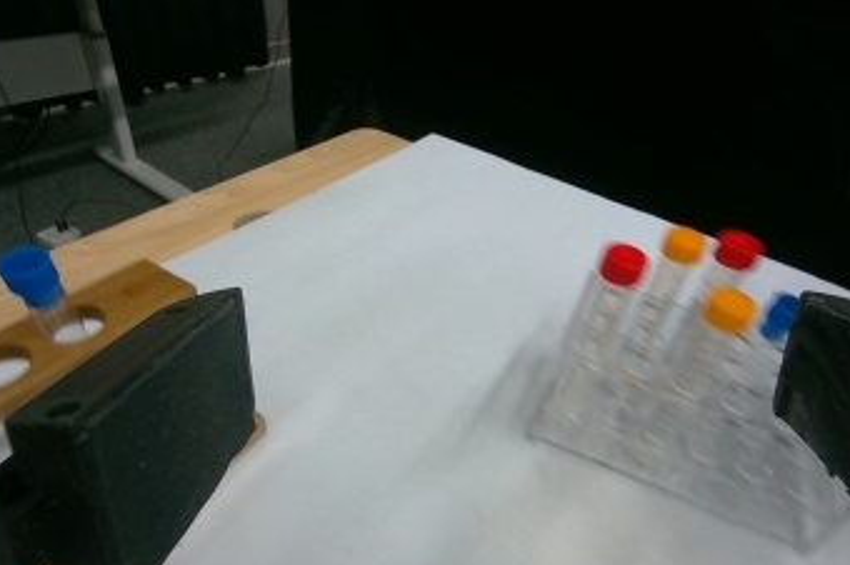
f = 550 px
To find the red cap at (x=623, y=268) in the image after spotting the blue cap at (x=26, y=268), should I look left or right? right
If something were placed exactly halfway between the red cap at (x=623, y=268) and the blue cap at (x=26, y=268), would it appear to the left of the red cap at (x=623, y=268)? yes
